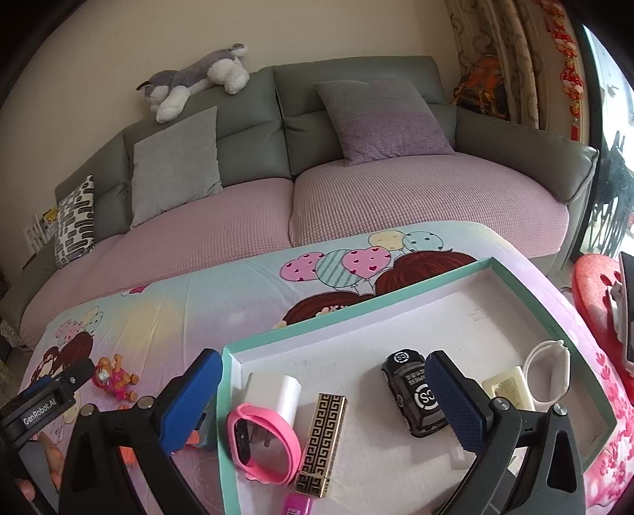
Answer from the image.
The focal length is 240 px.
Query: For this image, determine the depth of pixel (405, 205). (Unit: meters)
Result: Close to 0.435 m.
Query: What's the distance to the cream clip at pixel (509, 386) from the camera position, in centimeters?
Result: Estimated at 12.0 cm.
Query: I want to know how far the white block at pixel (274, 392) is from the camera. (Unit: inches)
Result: The depth is 6.5 in.
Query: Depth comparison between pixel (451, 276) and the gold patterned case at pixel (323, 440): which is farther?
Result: Pixel (451, 276) lies farther out.
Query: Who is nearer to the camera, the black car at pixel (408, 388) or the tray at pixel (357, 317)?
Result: The black car, I think.
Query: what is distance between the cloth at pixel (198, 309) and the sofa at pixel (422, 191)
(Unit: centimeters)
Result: roughly 46.2 cm
